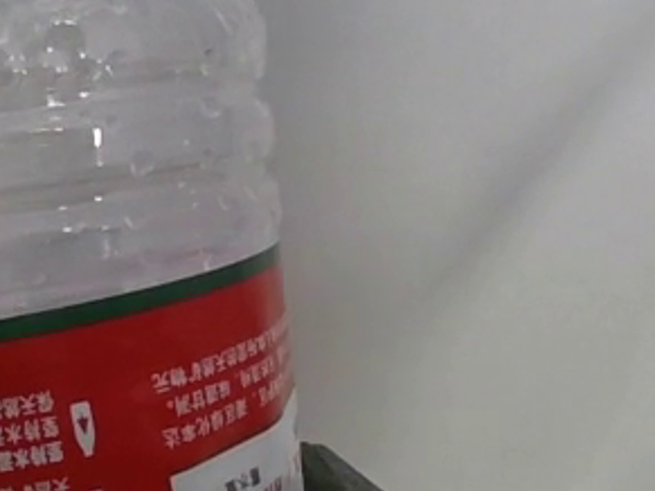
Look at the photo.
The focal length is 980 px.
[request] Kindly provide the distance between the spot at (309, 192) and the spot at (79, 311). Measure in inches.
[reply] 3.1 inches
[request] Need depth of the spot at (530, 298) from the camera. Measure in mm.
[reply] 184 millimetres
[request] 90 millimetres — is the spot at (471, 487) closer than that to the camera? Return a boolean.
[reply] False
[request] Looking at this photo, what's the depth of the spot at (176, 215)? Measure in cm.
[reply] 9.9 centimetres
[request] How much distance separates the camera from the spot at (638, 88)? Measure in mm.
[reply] 188 millimetres
